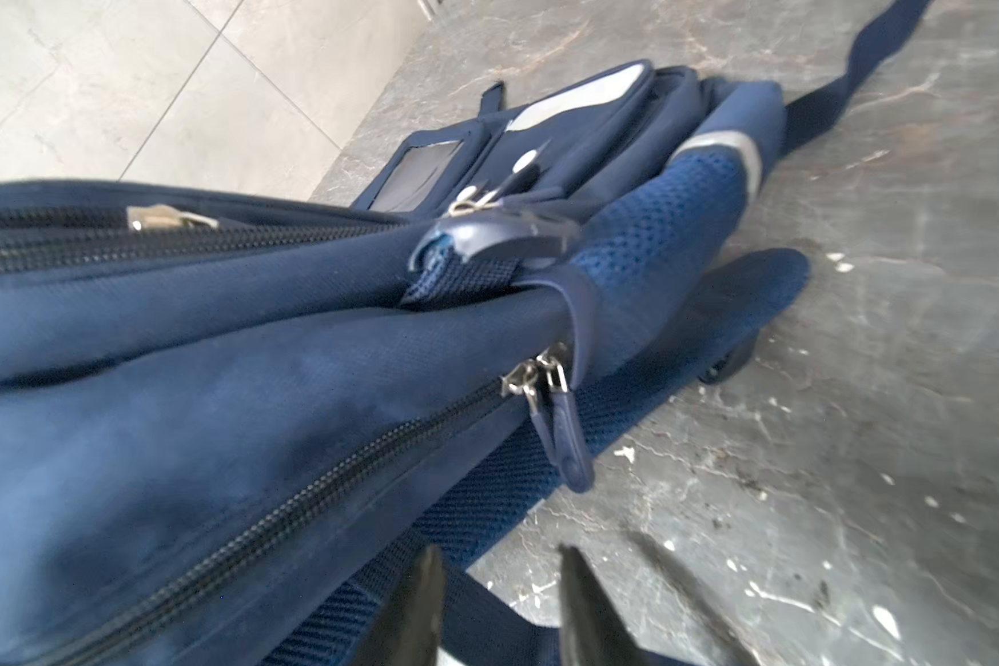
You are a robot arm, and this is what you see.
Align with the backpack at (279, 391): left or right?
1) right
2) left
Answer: 2)
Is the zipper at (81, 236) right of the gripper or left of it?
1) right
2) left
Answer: 2)
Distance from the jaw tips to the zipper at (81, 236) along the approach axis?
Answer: 0.7 in
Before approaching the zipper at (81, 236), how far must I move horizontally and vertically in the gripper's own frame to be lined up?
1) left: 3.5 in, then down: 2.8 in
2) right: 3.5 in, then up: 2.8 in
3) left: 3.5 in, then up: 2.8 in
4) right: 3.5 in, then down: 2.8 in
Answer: 3)
